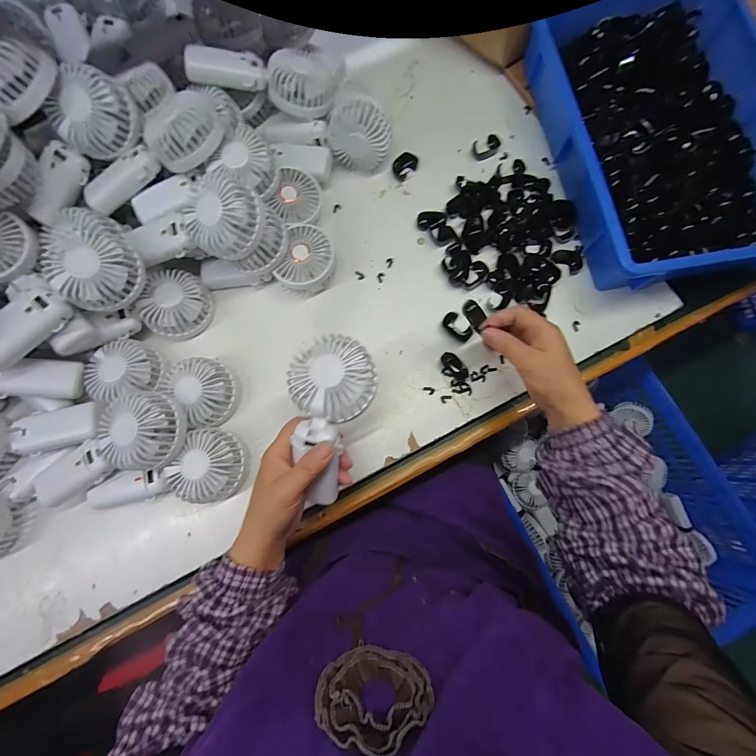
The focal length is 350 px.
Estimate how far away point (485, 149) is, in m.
0.546
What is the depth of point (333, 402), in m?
0.322
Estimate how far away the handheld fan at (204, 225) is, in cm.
41.1
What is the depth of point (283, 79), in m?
0.450
